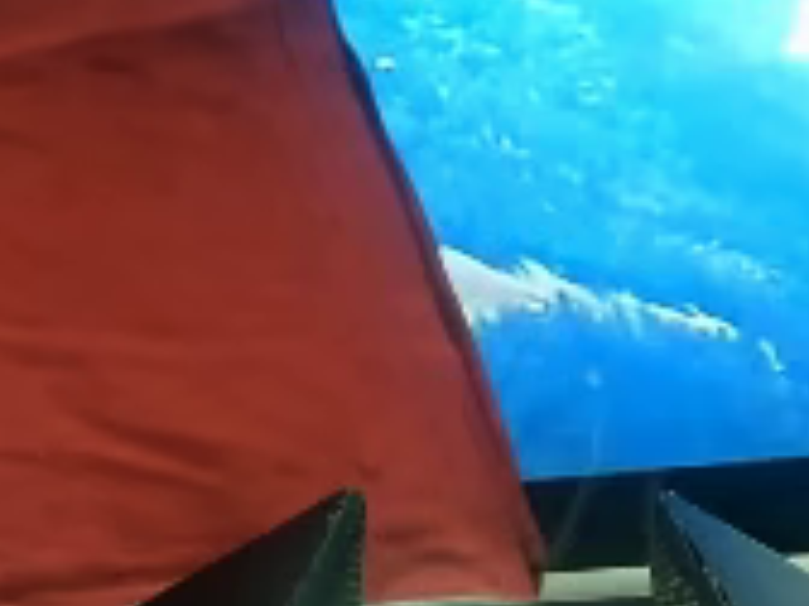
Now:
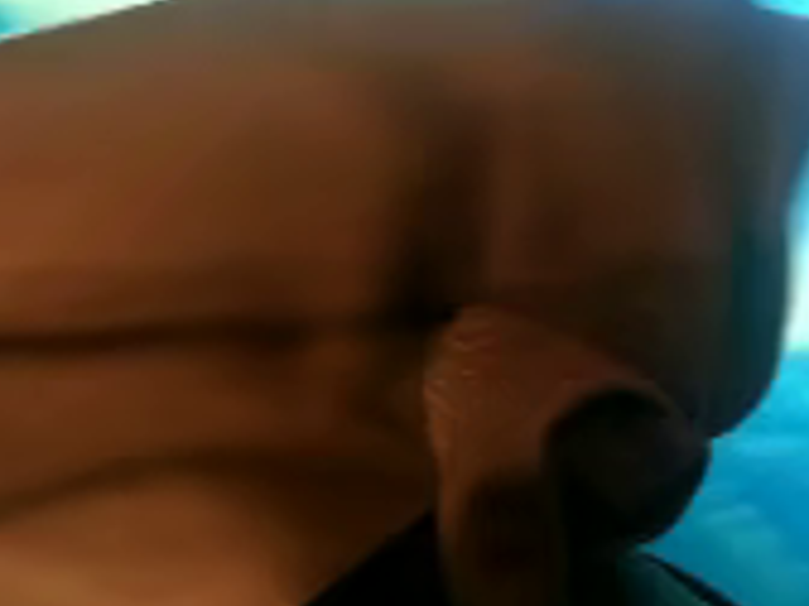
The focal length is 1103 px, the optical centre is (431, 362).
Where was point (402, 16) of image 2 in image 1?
out of view
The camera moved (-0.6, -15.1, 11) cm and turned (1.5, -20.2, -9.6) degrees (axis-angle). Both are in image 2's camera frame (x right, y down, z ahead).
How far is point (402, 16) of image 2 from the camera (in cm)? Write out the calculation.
Match in image 1: out of view, so can't triangulate
Estimated depth ~ 19.1 cm
